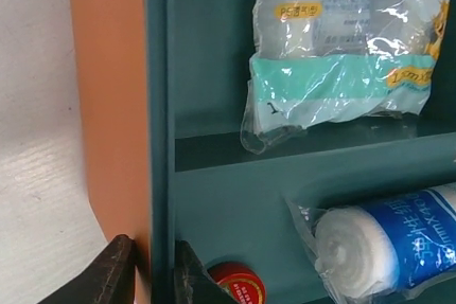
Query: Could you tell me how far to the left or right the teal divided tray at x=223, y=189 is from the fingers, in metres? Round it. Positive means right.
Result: 0.02
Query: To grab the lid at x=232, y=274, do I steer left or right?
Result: right
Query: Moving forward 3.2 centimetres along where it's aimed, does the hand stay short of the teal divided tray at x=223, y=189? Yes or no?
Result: no
